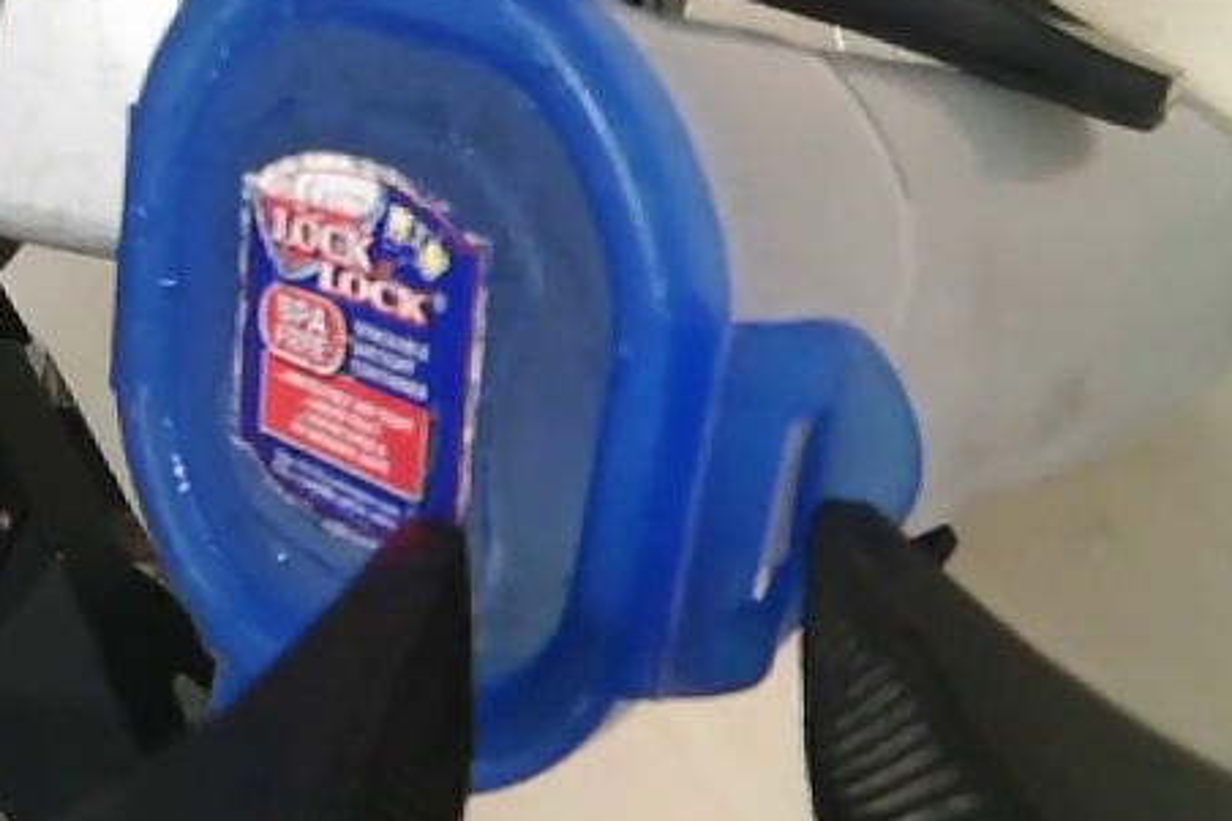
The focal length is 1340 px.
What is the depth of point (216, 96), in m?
0.141
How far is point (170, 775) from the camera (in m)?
0.075
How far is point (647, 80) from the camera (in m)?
0.107
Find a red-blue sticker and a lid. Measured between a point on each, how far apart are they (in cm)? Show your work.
Red-blue sticker: at (361, 282), depth ~ 12.9 cm
Lid: at (339, 77), depth ~ 12.9 cm
Difference in the image plane ~ 2.0 cm
Depth difference = 12.9 - 12.9 = 0.0 cm
Straight-line distance = sqrt(difference in the image plane**2 + depth difference**2) = sqrt(2.0**2 + 0.0**2) = 2.0 cm
